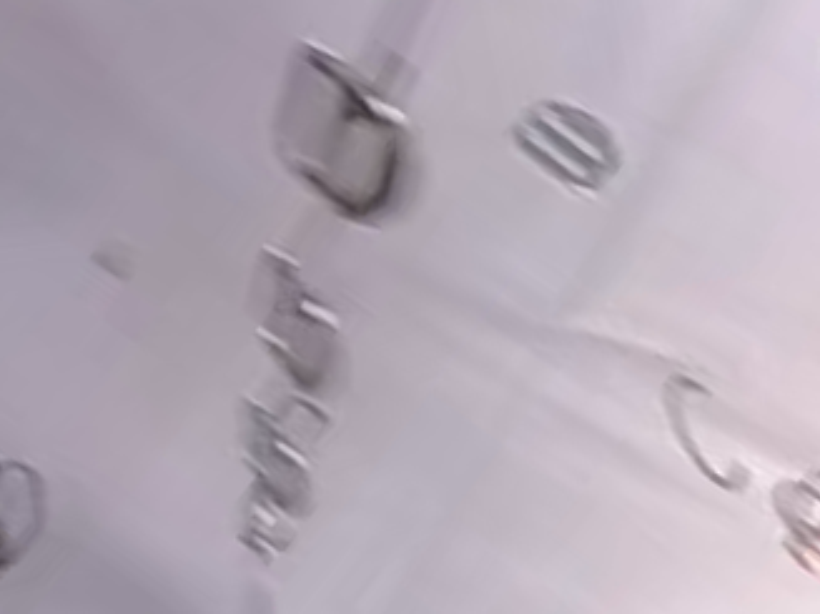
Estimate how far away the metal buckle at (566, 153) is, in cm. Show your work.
Endpoints: (525, 111), (612, 178)
Real size ~ 3.6 cm
Apparent size = sqrt((612 - 525)**2 + (178 - 111)**2) = 110 px
Focal length ~ 1680 px
Distance = focal length * real size / apparent size = 1680 * 3.6 / 110 = 55.0 cm
